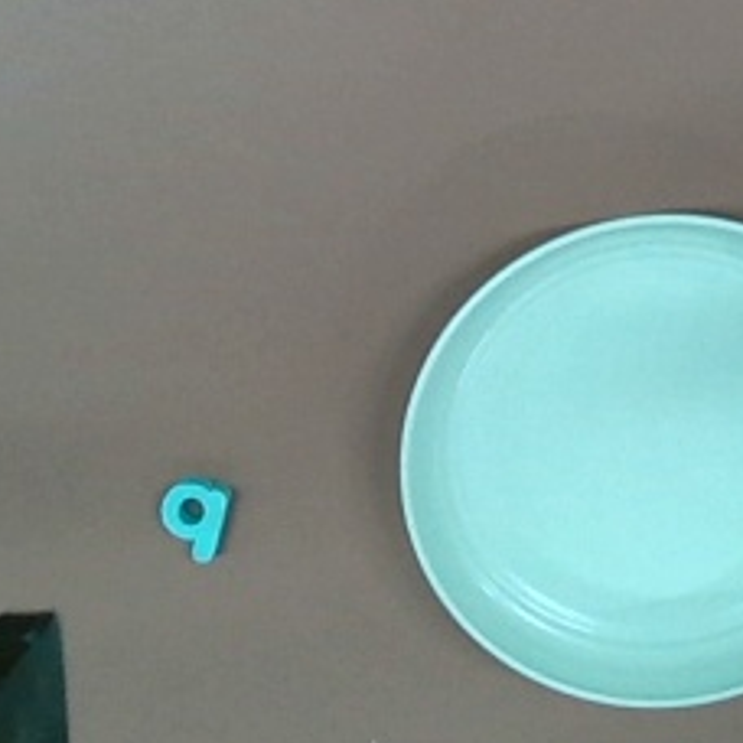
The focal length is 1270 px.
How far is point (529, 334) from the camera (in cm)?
48.3
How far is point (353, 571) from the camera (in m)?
0.508
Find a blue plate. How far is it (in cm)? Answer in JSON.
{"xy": [663, 464], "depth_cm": 49.6}
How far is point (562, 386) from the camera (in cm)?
48.9
